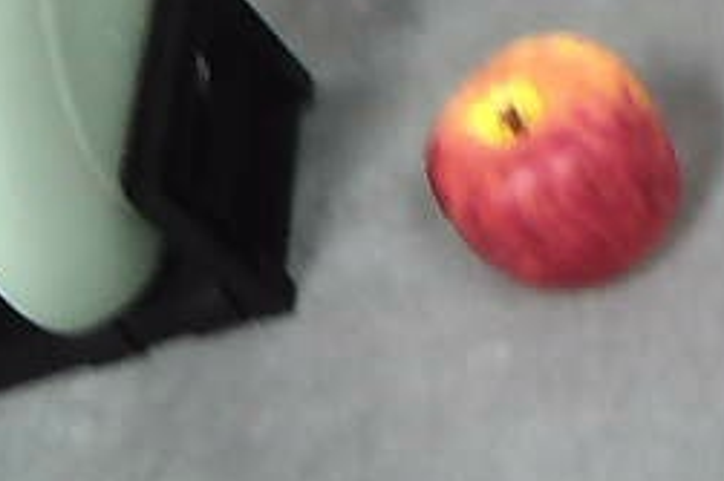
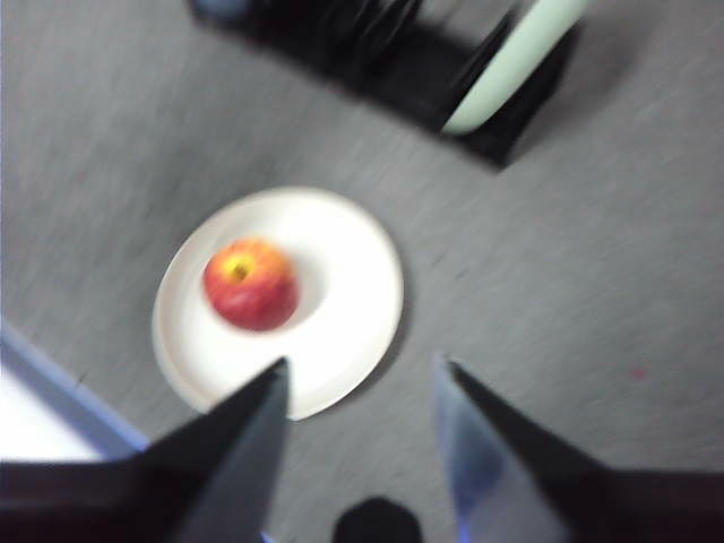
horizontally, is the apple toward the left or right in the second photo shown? Left.
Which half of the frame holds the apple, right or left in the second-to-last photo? Right.
